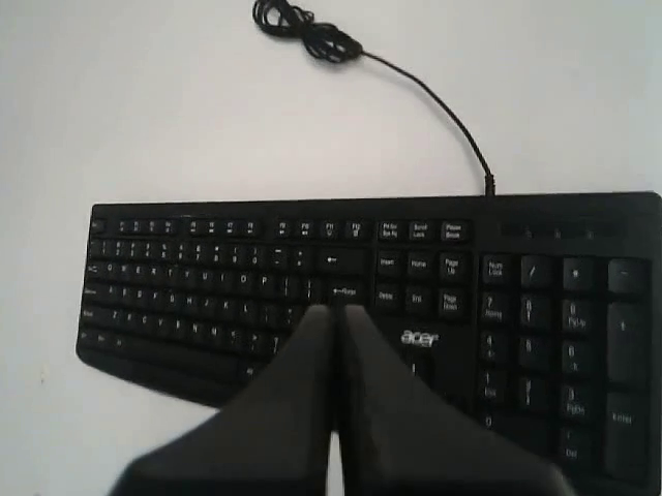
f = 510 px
The keyboard at (518, 302) sits 17 cm from the gripper's fingertips.
